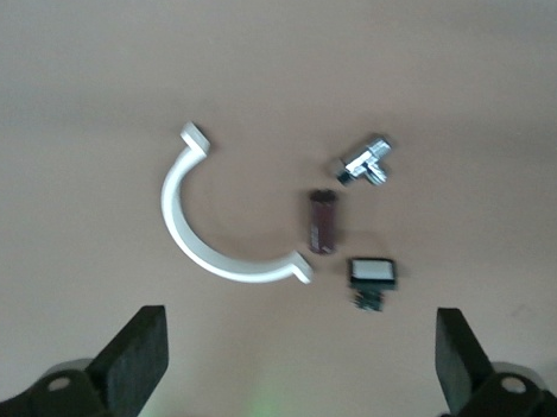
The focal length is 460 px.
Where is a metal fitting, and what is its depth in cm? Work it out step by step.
Position in the image: (362, 163)
Endpoints: (342, 184), (389, 151)
Apparent span = √((389 − 342)² + (184 − 151)²) = 57 px
Real span ≈ 5.5 cm
Distance from the camera = focal length × real span / apparent span = 460 × 5.5 / 57 = 44.4 cm
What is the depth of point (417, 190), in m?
0.464
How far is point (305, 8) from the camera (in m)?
0.398
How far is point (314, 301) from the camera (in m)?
0.523
